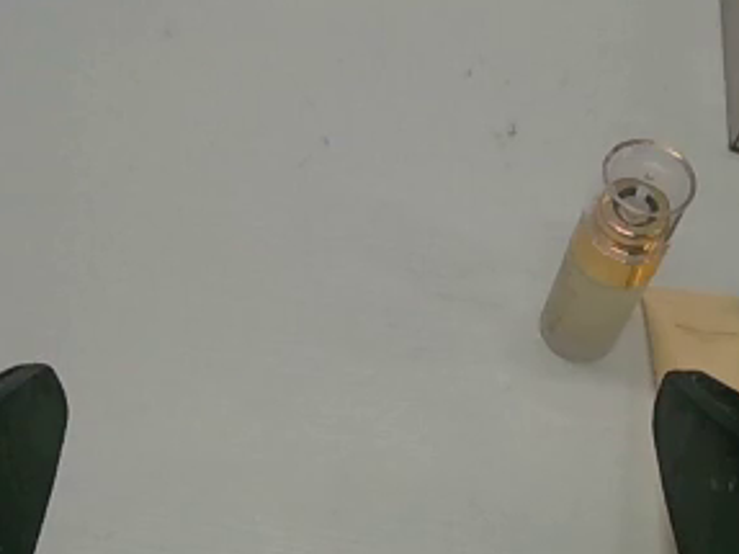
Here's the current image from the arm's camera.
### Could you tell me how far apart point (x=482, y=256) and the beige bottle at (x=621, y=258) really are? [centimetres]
10.5 cm

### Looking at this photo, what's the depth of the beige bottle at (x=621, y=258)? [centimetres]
38.1 cm

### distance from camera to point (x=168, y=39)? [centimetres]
54.1 cm

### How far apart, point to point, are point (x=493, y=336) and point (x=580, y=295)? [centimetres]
6.0 cm

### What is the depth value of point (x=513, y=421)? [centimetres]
43.5 cm

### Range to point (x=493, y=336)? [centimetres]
45.6 cm

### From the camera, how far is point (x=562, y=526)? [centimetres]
41.2 cm

